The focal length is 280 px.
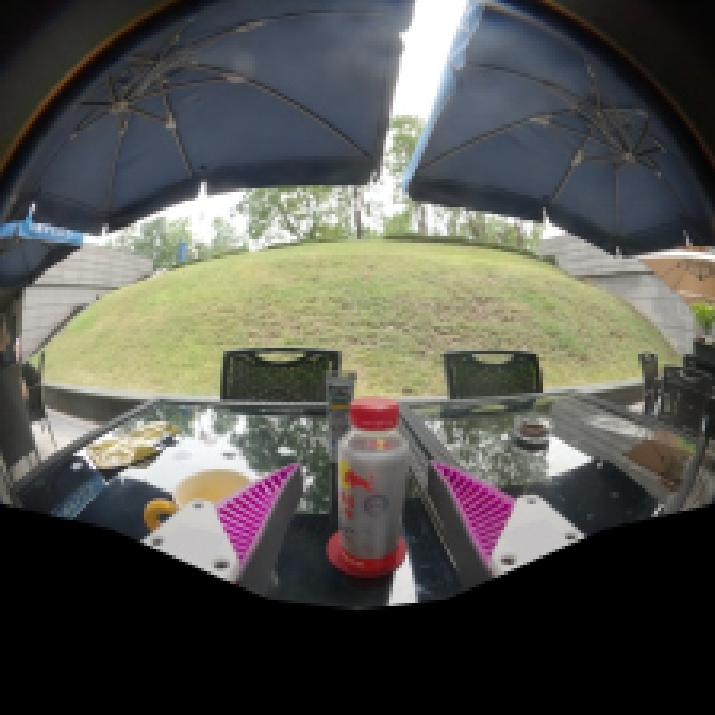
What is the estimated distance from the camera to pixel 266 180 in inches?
59.51

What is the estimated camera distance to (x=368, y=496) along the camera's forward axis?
0.207 metres

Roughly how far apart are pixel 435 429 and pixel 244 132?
1.873 m

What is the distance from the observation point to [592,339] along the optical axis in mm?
3742

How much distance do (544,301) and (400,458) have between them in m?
5.499

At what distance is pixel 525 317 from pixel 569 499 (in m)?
4.500

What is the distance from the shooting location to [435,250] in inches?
202.85

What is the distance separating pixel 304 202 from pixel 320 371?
440.0 centimetres

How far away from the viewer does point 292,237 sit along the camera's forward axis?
14.948 ft

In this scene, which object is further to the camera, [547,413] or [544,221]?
[544,221]

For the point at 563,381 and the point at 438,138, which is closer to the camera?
the point at 438,138

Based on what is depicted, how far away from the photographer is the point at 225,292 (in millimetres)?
4088

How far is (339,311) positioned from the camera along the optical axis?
381.7 centimetres

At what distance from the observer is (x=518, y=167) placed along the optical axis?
1340 millimetres

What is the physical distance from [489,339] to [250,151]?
139.40 inches

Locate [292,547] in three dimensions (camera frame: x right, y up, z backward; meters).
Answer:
(-0.075, -0.216, -0.255)

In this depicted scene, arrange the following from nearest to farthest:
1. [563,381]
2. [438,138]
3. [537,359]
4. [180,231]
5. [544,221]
[537,359]
[438,138]
[544,221]
[563,381]
[180,231]

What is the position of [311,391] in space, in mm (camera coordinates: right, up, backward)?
(-170, -124, -1004)

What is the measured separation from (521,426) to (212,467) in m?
0.658

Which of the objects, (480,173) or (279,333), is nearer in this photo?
(480,173)

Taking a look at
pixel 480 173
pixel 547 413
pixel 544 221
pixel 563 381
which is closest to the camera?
pixel 547 413

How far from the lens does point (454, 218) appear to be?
472.5 cm

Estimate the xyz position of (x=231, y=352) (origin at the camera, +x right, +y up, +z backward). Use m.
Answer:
(-0.507, 0.017, -1.042)
